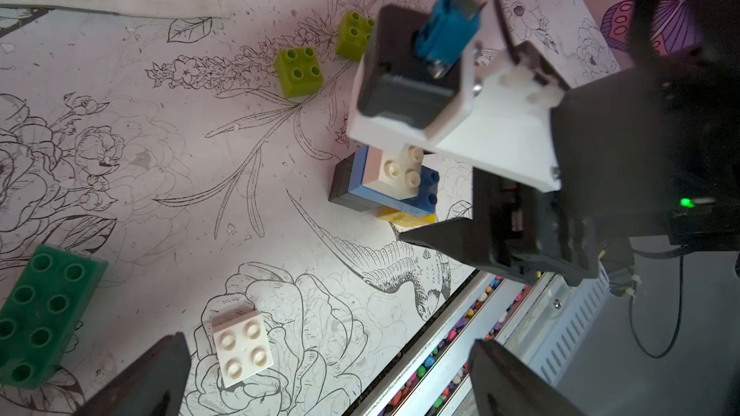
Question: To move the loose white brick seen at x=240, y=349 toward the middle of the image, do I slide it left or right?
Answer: Right

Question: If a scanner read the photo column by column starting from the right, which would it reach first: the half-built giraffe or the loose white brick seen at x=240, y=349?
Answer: The half-built giraffe

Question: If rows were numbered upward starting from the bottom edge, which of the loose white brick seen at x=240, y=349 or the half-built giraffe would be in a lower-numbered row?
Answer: The loose white brick

